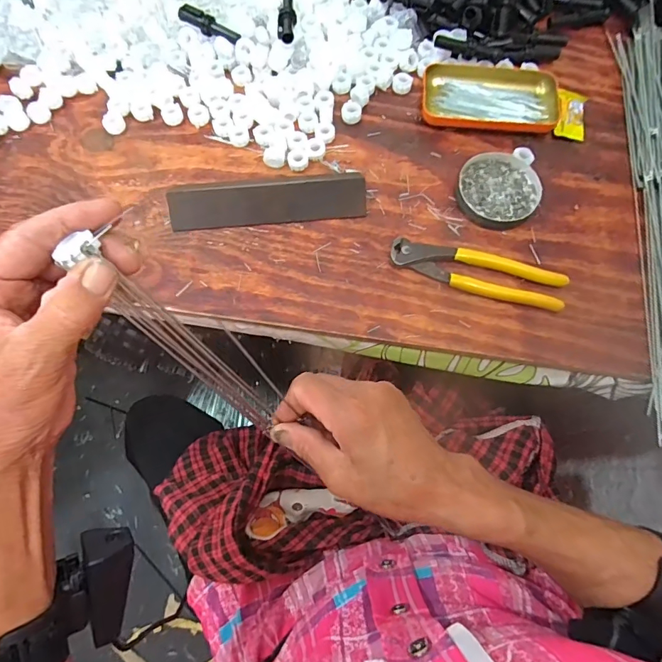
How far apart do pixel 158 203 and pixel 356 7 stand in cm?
32.9

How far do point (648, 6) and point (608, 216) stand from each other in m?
0.285

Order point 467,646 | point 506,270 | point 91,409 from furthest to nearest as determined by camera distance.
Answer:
point 91,409
point 506,270
point 467,646

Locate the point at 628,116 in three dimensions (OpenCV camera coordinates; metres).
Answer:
(0.330, -0.238, 0.483)

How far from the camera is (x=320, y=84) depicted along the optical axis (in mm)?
484

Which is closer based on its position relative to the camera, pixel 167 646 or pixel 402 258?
pixel 402 258

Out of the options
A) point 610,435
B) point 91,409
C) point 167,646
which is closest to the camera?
point 610,435

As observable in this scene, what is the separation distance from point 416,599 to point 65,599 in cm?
24.0

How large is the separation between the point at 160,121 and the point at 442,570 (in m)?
0.531

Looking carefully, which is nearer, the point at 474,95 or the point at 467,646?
the point at 467,646

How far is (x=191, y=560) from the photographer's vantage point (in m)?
0.466

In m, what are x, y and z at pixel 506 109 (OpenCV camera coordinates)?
(0.195, -0.246, 0.484)

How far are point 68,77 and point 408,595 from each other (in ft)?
2.055

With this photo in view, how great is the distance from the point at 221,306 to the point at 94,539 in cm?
21.2

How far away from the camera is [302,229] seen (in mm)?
444

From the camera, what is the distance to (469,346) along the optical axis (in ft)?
1.329

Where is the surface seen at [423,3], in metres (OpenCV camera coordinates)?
(0.105, -0.371, 0.494)

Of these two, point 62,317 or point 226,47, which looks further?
point 226,47

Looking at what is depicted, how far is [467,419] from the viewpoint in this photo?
20.63 inches

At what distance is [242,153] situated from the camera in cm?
47.3

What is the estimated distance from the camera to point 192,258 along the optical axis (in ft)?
1.427

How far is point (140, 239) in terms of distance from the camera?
44.0 centimetres

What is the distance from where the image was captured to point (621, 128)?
47.6cm
